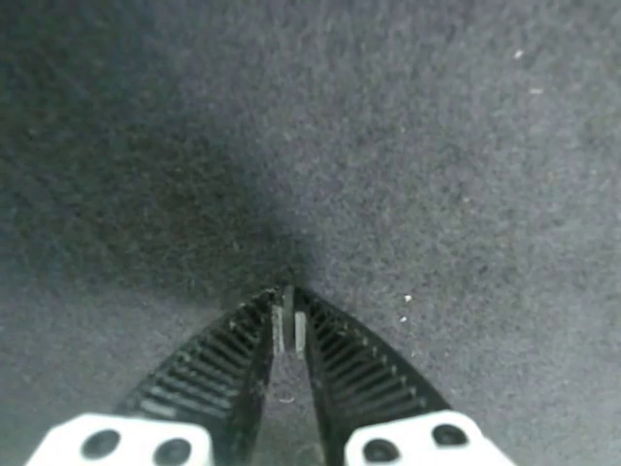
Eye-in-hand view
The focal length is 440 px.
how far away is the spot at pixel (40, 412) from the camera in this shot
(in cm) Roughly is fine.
15 centimeters
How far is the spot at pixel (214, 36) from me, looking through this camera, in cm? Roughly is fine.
9 centimeters
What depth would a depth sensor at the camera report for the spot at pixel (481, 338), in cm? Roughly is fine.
13 centimeters
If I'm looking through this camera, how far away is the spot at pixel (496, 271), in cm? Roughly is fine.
12 centimeters
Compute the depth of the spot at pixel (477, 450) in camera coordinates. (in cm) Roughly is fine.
7 centimeters
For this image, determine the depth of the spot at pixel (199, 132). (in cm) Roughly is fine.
10 centimeters
